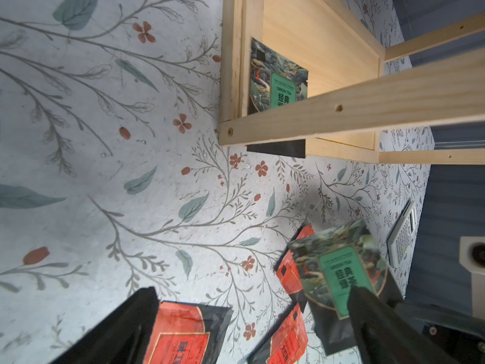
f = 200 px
Prompt: Would moving the gripper 24 centimetres in its pointing direction leave it still before the orange-red-fronted packet at (287, 273)?
Response: nope

Prompt: Give the horizontal offset in the image from the fingertips to the orange-red-fronted packet at (287, 273). Roughly is fine. Spell it out.
Response: right: five centimetres

